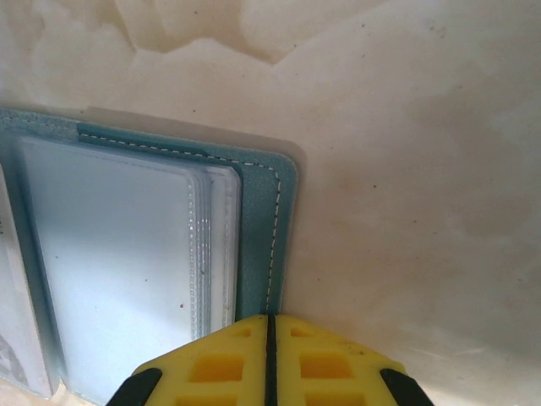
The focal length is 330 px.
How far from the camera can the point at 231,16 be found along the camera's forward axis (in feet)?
0.223

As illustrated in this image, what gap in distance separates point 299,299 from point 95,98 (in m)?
0.075

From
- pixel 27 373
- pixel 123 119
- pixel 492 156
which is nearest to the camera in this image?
pixel 492 156

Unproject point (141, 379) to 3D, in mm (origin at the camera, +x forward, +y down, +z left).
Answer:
(61, 32, 24)

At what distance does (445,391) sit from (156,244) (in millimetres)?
84

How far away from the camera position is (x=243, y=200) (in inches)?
3.13

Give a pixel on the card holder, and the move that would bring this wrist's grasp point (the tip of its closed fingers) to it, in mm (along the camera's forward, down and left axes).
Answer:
(254, 194), offset (-15, -38, 5)

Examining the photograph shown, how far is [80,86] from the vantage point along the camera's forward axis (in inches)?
3.36

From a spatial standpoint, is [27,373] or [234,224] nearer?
[234,224]

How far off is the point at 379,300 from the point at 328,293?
13 millimetres

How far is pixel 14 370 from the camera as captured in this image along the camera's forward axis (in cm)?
13.2

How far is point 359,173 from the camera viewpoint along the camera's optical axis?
7.2cm

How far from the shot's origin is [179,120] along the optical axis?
80mm

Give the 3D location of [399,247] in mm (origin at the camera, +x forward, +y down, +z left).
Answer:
(75, 9, -29)

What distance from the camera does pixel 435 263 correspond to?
0.073 m

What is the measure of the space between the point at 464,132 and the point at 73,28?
0.300 ft

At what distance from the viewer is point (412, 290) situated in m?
0.077

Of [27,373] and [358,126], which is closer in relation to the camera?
[358,126]
